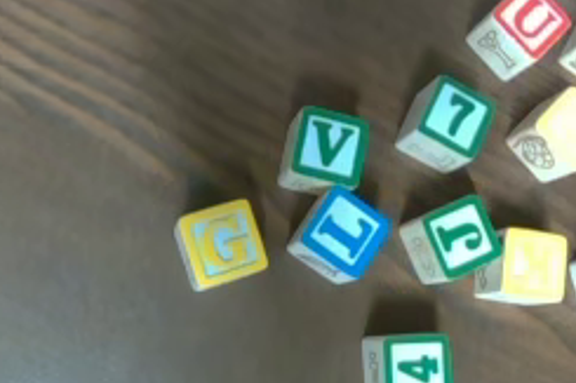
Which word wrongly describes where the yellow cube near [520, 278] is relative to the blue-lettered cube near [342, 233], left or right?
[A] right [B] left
B
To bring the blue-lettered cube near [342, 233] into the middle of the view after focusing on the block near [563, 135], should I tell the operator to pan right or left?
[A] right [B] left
B
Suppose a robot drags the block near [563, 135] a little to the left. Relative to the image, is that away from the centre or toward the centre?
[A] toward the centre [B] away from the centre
A
